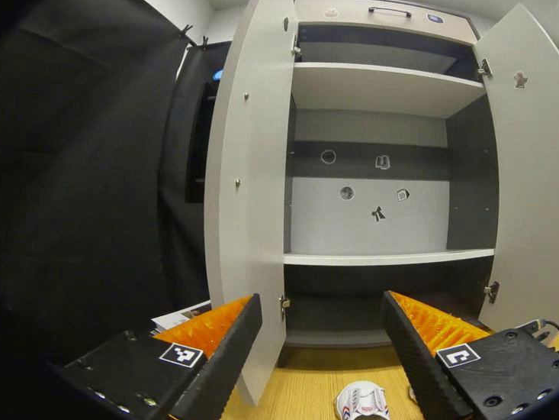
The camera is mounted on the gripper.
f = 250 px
[request] what depth is the open shoe cabinet at 377,88 at
1: 506 mm
2: 253 mm
[reply] 1: 506 mm
[request] the point at 361,79 vs the point at 221,40, which is further away
1: the point at 361,79
2: the point at 221,40
[reply] 2: the point at 221,40
[request] the depth at the point at 385,45?
1: 313 mm
2: 482 mm
[reply] 2: 482 mm
[request] I'd like the distance from the camera to the point at 277,72.
1: 108 mm
2: 338 mm
3: 231 mm
4: 158 mm
[reply] 2: 338 mm
[request] Check whether the distance from the camera to the point at 385,121 exceeds 400 mm.
1: No
2: Yes
[reply] 2: Yes
[request] What's the camera's distance to the point at 387,134?
1: 900 mm
2: 639 mm
[reply] 2: 639 mm
[request] How far does the point at 385,121 sit from the open shoe cabinet at 377,88?
1: 76 mm
2: 158 mm
3: 37 mm
[reply] 2: 158 mm
